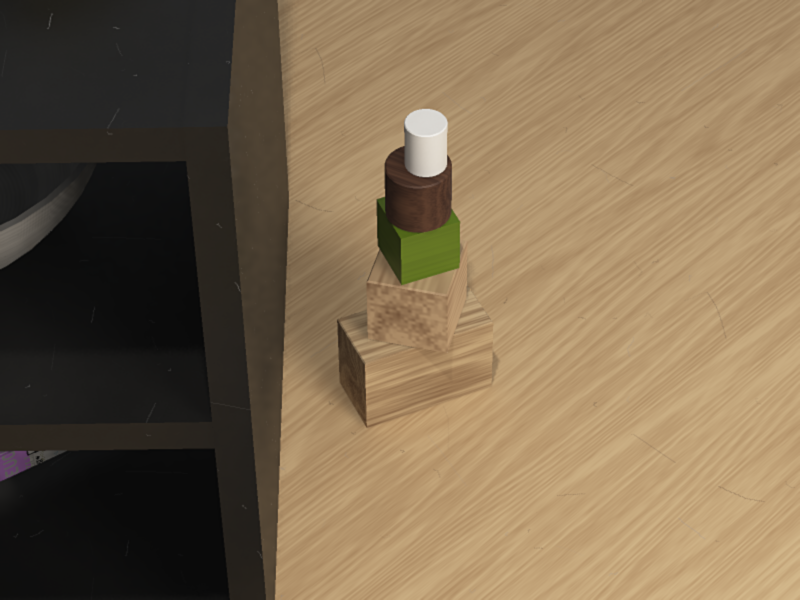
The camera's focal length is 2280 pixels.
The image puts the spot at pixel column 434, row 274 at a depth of 101 cm.
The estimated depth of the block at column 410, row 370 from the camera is 104 cm.
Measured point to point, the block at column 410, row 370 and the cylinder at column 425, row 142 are 13 cm apart.
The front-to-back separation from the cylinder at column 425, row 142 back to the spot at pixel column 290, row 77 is 28 cm.
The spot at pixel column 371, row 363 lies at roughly 103 cm from the camera.
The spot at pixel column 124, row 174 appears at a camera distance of 95 cm.
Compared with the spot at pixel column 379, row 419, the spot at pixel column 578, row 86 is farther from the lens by 18 cm.
